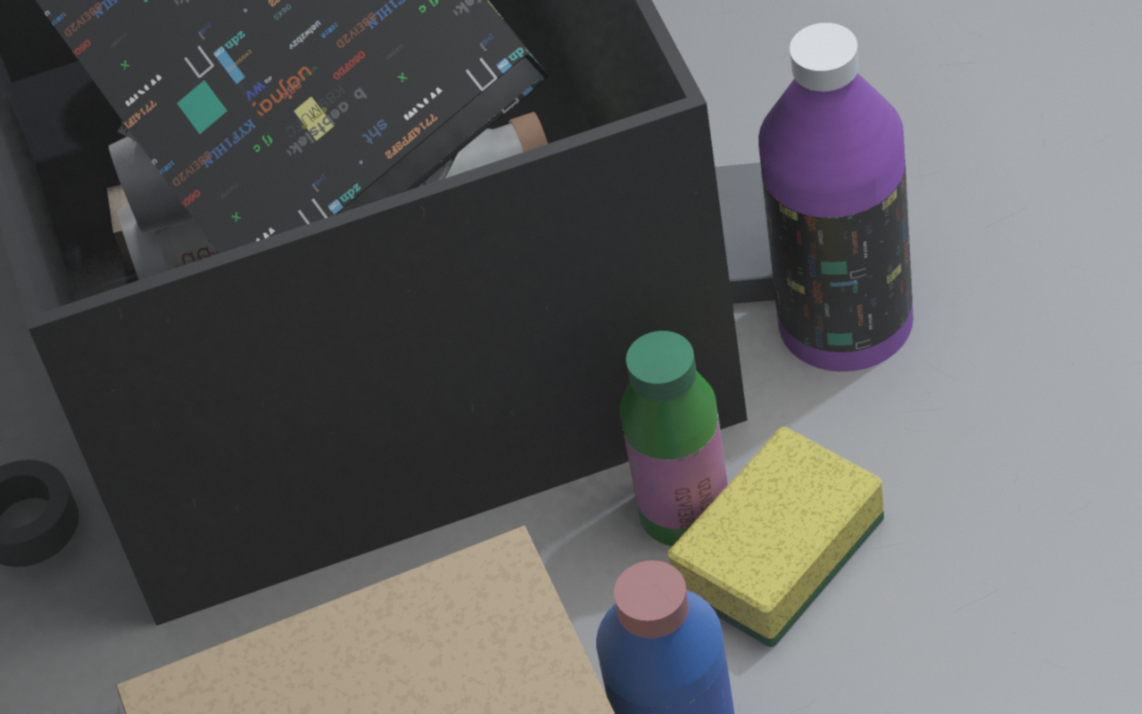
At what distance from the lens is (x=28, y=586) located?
4.425ft

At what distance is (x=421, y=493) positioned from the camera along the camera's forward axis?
4.320 ft

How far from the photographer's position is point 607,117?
1.425m

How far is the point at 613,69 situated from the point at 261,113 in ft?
0.624

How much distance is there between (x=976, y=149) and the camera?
145.1cm

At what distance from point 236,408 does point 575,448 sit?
7.06 inches

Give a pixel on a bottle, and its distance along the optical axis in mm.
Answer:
(836,209), 1278 mm

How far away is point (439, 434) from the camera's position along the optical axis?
50.77 inches

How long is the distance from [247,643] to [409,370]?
0.146m

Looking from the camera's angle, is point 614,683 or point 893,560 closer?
point 614,683

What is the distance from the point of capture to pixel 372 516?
1.317 metres

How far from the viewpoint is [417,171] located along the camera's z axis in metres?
1.254

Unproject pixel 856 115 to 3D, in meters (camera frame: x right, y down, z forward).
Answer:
(0.129, -0.109, 1.258)

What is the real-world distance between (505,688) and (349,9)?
0.318 m

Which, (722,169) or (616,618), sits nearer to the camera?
(616,618)

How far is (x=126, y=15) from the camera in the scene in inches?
50.76

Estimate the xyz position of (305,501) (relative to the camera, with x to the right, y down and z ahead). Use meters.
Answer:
(-0.123, 0.067, 1.293)

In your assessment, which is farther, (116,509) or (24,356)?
(24,356)
